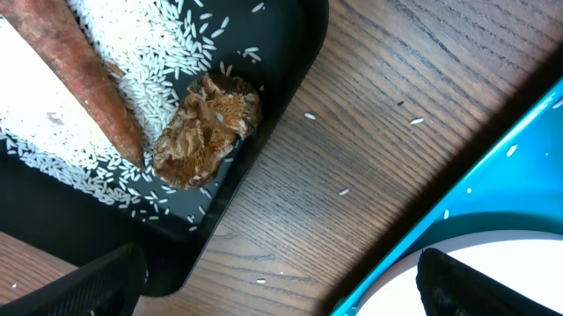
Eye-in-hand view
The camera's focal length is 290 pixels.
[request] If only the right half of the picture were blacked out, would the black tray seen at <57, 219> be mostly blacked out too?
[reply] No.
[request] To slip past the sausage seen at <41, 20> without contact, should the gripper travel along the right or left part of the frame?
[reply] Right.
